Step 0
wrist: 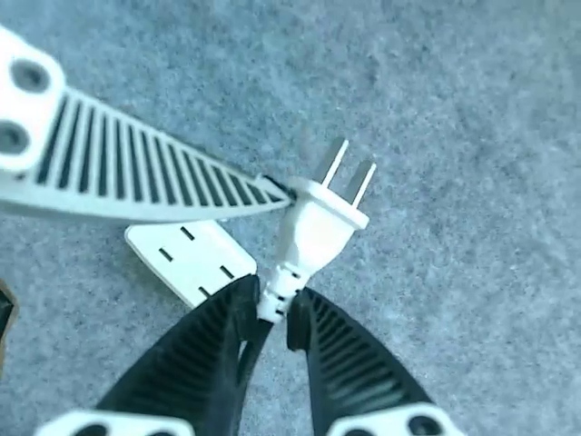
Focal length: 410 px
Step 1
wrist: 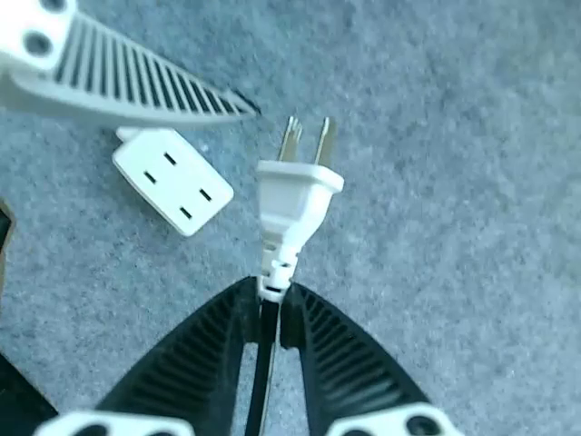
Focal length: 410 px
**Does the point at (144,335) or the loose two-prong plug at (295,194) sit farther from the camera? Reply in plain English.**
Between the point at (144,335) and the loose two-prong plug at (295,194), the one lying at greater depth is the point at (144,335).

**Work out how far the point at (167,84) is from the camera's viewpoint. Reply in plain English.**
Relative to the camera, the point at (167,84) sits at a depth of 109 mm.

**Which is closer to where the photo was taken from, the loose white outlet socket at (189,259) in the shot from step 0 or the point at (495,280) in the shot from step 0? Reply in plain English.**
Between the loose white outlet socket at (189,259) in the shot from step 0 and the point at (495,280) in the shot from step 0, the one that comes first in depth is the loose white outlet socket at (189,259) in the shot from step 0.

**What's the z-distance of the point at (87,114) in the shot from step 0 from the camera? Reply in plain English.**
The camera is separated from the point at (87,114) in the shot from step 0 by 73 mm.

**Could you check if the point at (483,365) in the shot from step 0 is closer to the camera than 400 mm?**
yep

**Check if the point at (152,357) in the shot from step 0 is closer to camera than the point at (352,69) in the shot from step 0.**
yep

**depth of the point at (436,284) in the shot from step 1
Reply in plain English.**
The distance from the camera to the point at (436,284) in the shot from step 1 is 214 mm.

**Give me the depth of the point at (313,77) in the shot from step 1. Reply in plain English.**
From the look of it, the point at (313,77) in the shot from step 1 is 195 mm from the camera.

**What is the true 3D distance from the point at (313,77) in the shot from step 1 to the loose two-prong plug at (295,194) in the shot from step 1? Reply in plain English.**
As the crow flies, the point at (313,77) in the shot from step 1 to the loose two-prong plug at (295,194) in the shot from step 1 is 97 mm.

